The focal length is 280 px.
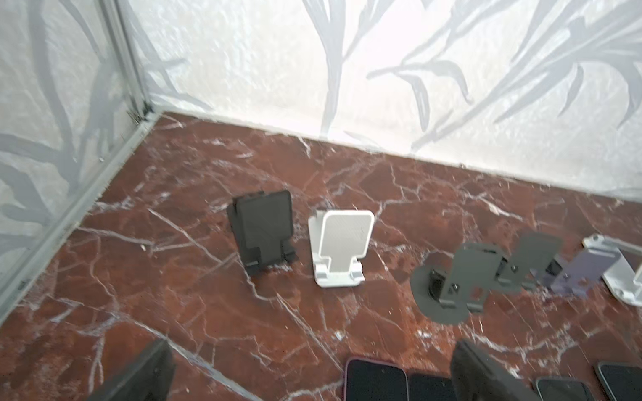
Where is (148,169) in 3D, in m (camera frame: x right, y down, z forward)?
(-0.288, -0.049, 0.460)

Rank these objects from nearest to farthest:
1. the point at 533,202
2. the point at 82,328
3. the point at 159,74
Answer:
the point at 82,328, the point at 159,74, the point at 533,202

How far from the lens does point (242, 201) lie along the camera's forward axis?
33.0 centimetres

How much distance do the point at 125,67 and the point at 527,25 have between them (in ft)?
2.31

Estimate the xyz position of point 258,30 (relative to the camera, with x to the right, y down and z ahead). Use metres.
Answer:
(-0.110, -0.279, 0.489)

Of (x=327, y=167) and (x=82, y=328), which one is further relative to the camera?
(x=327, y=167)

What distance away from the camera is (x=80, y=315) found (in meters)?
0.31

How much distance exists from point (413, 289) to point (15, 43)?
1.974ft

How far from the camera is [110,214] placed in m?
0.40

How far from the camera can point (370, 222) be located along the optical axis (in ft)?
1.18

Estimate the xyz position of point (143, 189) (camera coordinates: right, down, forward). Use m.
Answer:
(-0.278, -0.016, 0.433)

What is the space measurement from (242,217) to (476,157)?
55.0 cm

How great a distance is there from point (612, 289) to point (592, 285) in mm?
66

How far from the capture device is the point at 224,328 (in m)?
0.33

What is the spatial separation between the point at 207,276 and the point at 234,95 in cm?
36.1

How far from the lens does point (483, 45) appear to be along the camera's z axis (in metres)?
0.49

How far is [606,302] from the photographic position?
0.46m

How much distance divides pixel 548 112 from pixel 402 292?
0.46 m

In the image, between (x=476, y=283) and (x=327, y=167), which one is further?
(x=327, y=167)

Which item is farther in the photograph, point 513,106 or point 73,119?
point 513,106

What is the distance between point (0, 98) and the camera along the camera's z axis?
0.33m

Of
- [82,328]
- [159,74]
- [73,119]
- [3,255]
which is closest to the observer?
[82,328]

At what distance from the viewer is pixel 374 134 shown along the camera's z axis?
0.62 meters
